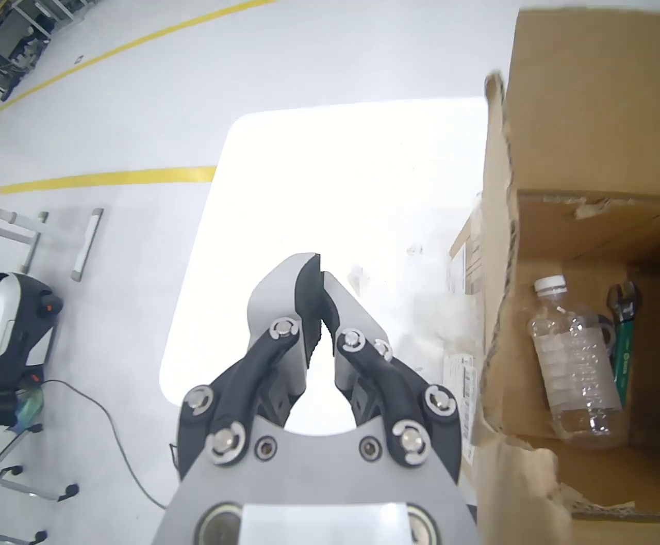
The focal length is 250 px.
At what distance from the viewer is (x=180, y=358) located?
434 millimetres

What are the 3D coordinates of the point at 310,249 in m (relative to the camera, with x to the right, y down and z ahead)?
(-0.020, -0.044, 0.412)

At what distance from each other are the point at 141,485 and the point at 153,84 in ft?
8.132

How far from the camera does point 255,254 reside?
438mm

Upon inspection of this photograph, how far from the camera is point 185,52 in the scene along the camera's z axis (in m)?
1.686

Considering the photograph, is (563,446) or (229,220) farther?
(229,220)

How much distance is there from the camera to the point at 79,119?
188.4 cm

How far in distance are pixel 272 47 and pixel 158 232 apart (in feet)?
4.345

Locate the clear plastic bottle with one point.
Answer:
(572, 364)

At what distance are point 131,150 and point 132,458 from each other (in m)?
1.801

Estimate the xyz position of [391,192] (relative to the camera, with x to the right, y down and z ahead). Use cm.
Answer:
(11.1, -13.4, 39.7)

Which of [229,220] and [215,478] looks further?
[229,220]

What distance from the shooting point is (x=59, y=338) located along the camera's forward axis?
1.360 metres

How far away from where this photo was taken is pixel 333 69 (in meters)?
1.281

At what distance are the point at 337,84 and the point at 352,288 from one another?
133.6cm

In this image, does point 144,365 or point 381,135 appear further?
point 144,365

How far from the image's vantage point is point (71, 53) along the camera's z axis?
2.365m

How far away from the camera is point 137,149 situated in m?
1.558
